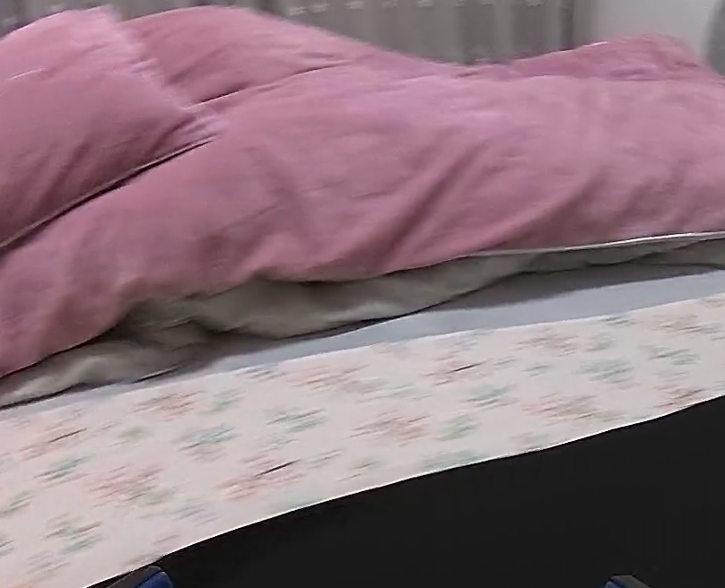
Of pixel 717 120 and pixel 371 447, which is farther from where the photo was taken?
pixel 717 120

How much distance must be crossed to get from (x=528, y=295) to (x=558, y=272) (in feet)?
0.239

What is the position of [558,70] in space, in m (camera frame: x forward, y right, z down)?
(1.155, 0.352, -0.426)

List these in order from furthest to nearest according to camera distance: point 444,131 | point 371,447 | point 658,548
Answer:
1. point 444,131
2. point 371,447
3. point 658,548

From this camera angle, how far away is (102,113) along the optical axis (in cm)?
64.0

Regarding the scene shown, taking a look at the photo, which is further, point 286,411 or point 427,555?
point 286,411

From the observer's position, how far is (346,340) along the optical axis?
0.661 metres

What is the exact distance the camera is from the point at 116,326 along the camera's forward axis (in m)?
0.647

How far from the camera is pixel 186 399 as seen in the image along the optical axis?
595 millimetres

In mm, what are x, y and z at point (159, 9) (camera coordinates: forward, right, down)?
(2048, -676, -987)

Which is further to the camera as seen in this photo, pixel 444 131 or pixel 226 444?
pixel 444 131

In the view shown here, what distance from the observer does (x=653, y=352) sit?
0.612 metres

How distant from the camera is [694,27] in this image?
1.778 meters

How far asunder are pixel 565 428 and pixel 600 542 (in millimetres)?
136

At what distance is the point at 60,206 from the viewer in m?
0.627

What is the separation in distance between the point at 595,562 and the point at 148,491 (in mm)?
335

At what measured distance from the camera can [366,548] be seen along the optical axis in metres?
0.406

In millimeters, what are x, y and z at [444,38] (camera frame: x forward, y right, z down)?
(2268, 281, -930)

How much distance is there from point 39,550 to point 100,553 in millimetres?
54

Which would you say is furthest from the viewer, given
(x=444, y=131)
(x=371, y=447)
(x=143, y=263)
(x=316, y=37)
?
(x=316, y=37)

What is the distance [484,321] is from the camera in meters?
0.679

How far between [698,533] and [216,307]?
48.1 cm

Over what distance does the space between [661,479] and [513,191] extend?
0.361 m
